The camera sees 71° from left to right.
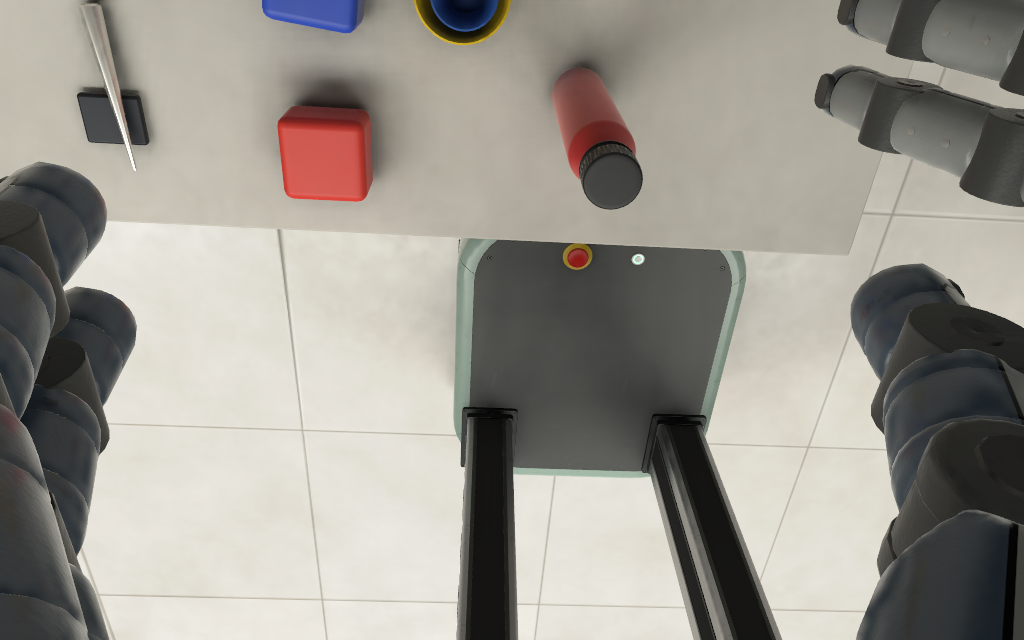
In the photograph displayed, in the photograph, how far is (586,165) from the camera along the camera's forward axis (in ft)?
0.996

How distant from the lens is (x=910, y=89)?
17.9 centimetres

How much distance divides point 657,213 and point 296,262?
43.02 inches

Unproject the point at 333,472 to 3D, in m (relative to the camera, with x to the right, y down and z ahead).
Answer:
(-0.430, 0.368, 1.725)

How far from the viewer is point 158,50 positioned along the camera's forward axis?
41.6 centimetres

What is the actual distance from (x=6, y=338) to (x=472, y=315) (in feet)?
3.685

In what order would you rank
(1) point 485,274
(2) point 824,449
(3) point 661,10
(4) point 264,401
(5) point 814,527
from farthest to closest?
(5) point 814,527
(2) point 824,449
(4) point 264,401
(1) point 485,274
(3) point 661,10

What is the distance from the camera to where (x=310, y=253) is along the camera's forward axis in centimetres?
142.2

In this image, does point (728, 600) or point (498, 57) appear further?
point (728, 600)

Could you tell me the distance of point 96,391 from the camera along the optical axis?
0.113m

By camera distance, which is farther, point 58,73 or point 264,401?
point 264,401

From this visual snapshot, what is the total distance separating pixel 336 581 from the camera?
192.9 centimetres

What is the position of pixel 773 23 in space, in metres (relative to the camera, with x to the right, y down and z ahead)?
(0.152, -0.172, 0.415)

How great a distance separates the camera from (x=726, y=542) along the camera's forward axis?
1.077 m

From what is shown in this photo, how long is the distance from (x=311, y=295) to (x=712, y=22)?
3.897 ft

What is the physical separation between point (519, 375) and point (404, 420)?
0.479 meters

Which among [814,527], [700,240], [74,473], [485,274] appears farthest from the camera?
[814,527]

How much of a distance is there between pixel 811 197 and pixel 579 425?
903mm

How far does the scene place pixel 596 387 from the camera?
1.284 metres

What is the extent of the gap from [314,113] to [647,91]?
0.199m

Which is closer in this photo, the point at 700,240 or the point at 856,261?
the point at 700,240

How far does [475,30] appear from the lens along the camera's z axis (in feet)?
1.299

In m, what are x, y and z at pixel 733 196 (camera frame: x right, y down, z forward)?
(0.146, -0.081, 0.471)
